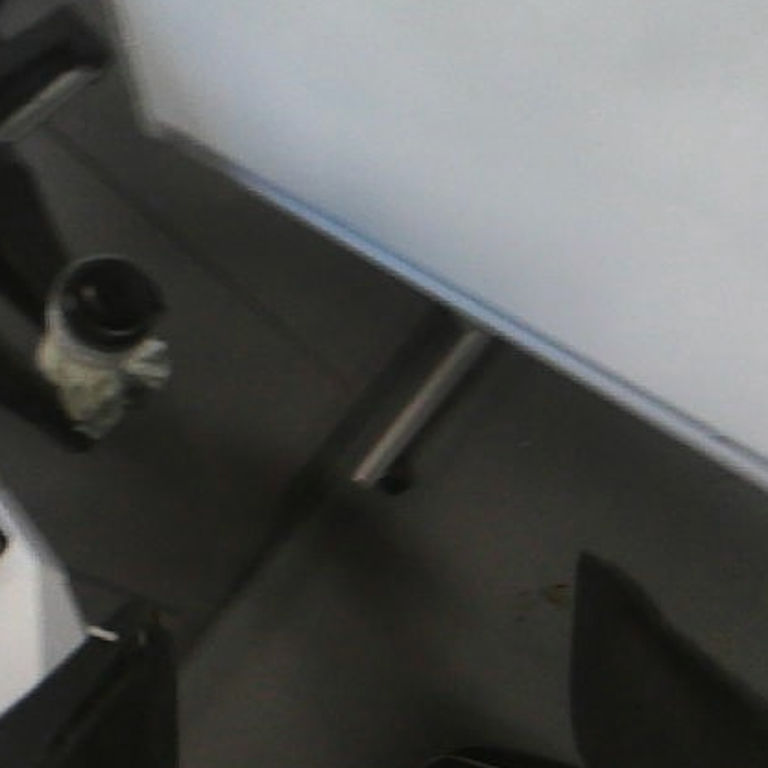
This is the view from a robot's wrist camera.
1. left/right distance from the fingertips to the whiteboard seen at (687, 192)
Measure in inches. Roughly is fine. Just the number. Count left as positive.
-5
